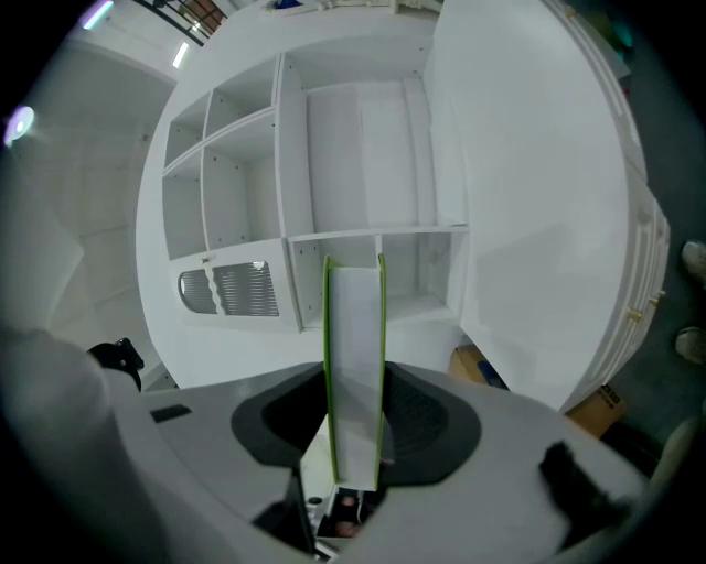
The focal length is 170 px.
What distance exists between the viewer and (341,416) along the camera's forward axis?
0.089 meters

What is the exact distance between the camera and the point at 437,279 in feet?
2.008

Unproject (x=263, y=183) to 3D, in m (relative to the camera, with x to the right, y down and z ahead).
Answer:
(-0.404, -0.430, 0.623)

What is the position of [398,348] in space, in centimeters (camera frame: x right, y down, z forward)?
(20.4, 31.7, 72.4)

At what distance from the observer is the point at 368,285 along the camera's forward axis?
9.6cm

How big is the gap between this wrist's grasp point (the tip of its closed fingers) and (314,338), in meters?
0.749

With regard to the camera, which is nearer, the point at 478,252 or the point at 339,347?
the point at 339,347

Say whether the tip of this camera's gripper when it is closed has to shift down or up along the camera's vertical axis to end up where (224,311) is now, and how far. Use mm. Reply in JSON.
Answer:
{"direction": "down", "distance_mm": 62}

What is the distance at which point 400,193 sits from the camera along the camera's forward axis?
23.16 inches

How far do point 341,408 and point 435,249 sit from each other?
0.652 m

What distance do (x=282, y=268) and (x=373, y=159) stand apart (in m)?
0.532

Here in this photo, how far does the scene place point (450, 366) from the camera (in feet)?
2.214

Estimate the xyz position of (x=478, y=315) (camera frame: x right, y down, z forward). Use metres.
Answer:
(0.316, 0.091, 0.364)

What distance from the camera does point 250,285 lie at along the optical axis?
1.573 ft

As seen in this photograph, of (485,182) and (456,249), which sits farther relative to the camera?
(456,249)

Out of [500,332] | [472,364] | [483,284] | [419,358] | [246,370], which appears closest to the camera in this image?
[500,332]

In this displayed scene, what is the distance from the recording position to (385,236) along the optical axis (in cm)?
63.9

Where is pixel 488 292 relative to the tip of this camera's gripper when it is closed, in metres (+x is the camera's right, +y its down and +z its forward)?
(0.316, -0.025, 0.218)

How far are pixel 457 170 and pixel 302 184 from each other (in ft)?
1.666

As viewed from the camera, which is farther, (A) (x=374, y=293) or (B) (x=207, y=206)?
(B) (x=207, y=206)

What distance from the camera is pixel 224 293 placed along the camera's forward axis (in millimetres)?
503

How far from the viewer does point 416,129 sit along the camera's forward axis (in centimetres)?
50.4

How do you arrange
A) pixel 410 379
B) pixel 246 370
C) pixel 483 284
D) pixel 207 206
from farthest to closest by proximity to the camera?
pixel 246 370, pixel 207 206, pixel 483 284, pixel 410 379

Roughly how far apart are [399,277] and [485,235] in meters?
0.385

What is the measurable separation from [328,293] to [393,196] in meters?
0.622

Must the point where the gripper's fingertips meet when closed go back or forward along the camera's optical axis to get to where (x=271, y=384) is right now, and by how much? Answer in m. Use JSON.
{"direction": "back", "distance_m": 0.043}
